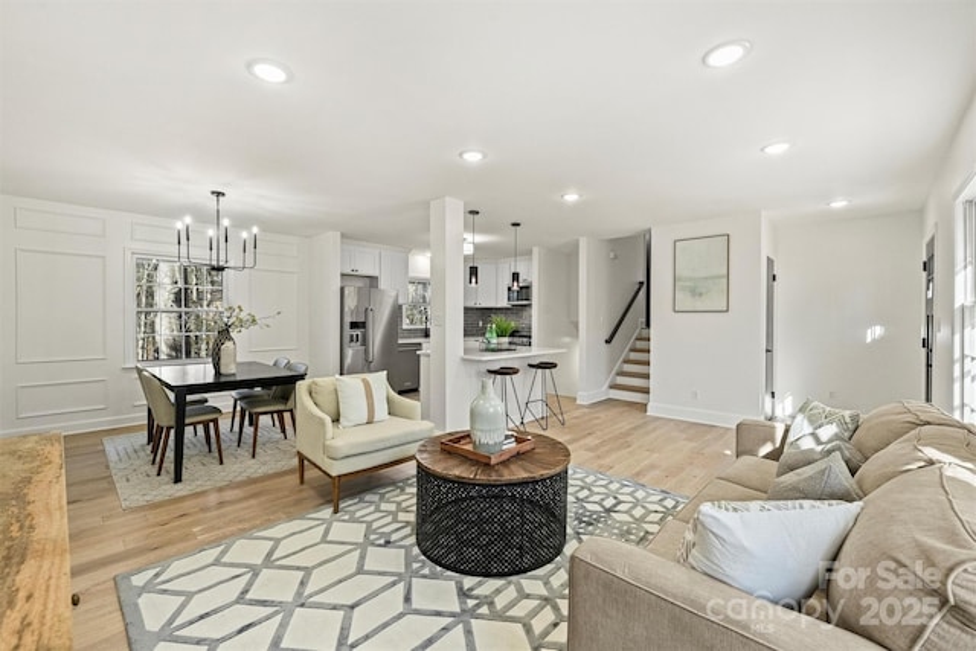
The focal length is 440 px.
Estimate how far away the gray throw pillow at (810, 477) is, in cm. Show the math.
Edge pixels: (767, 493), (861, 495)
True size ~ 30.3 cm
Size in the image = sqrt((861 - 767)**2 + (495 - 493)**2) = 94 px
Depth = focal length * true size / size in the image = 440 * 30.3 / 94 = 141.8 cm
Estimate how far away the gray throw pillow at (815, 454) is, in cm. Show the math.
Edge pixels: (778, 461), (864, 458)
True size ~ 37.0 cm
Size in the image = sqrt((864 - 778)**2 + (461 - 458)**2) = 86 px
Depth = focal length * true size / size in the image = 440 * 37.0 / 86 = 189.3 cm
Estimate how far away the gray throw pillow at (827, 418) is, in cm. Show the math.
Edge pixels: (790, 423), (860, 418)
True size ~ 34.8 cm
Size in the image = sqrt((860 - 790)**2 + (423 - 418)**2) = 70 px
Depth = focal length * true size / size in the image = 440 * 34.8 / 70 = 218.7 cm
